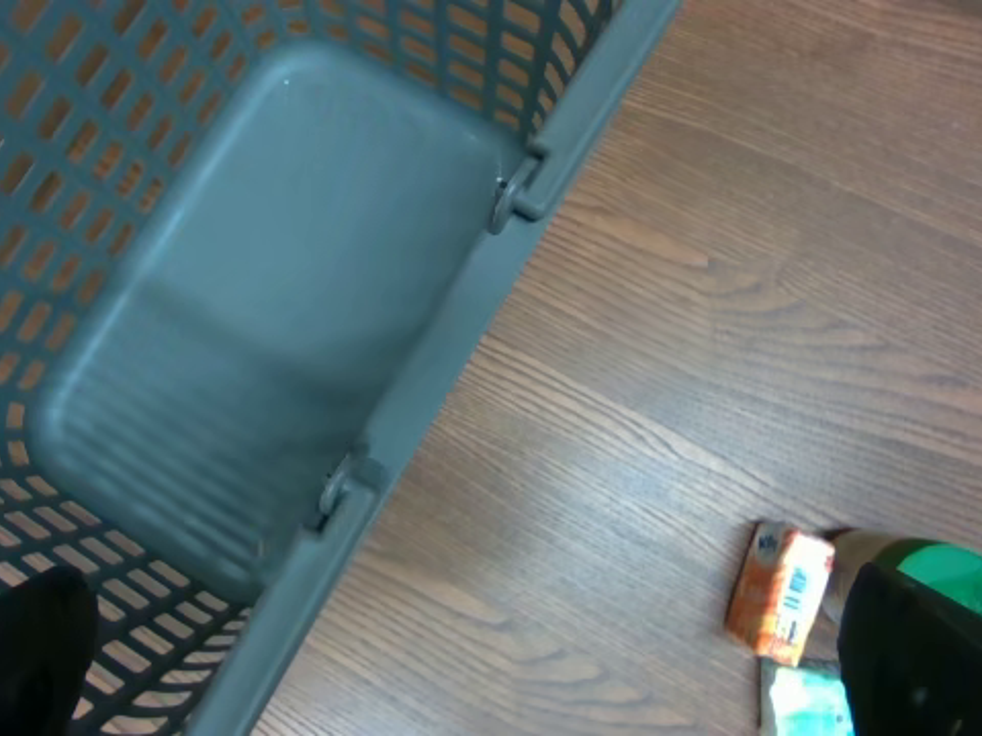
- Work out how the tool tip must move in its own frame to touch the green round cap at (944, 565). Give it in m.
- Right by 0.263 m; down by 0.174 m; forward by 0.198 m
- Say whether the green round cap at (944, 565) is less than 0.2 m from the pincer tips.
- No
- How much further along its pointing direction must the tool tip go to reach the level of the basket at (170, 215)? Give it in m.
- 0.393 m
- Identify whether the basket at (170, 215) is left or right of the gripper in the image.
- Left
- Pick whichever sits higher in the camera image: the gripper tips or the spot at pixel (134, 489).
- The spot at pixel (134, 489)
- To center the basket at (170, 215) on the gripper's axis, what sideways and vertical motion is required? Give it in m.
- Left by 0.195 m; down by 0.035 m
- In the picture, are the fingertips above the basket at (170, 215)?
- No
